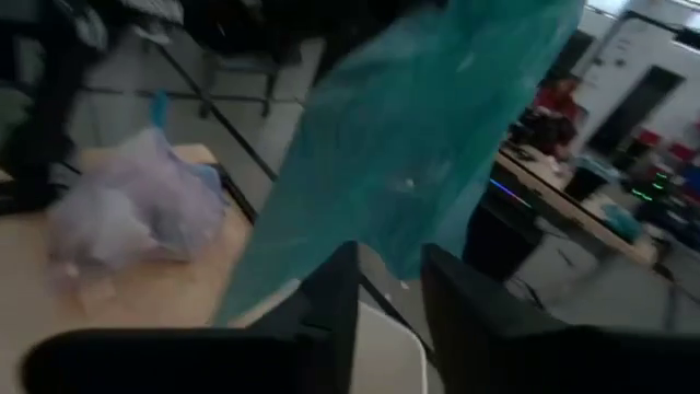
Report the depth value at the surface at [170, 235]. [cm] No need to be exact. approximately 63cm
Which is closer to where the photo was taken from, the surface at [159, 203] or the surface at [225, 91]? the surface at [159, 203]
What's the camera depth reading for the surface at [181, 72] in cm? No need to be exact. approximately 293cm
